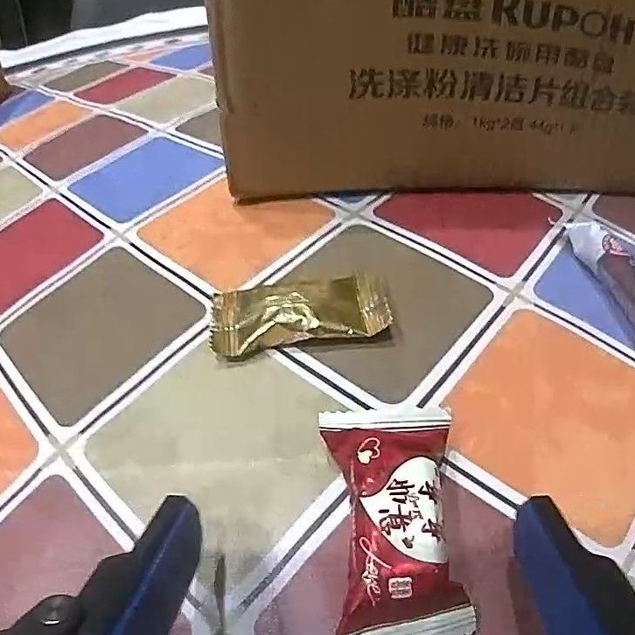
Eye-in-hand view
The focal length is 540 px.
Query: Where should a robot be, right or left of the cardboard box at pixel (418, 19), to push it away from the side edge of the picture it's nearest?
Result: right
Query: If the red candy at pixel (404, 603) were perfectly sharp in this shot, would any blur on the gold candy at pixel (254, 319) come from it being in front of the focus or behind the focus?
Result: behind the focus
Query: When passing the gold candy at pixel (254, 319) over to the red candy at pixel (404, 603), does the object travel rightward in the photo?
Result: yes
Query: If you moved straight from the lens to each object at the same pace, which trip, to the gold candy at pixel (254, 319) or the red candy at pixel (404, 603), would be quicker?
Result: the red candy
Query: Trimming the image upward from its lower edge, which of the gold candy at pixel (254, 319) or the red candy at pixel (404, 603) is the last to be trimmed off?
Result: the gold candy
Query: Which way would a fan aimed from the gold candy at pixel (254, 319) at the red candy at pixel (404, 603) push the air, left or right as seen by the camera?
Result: right
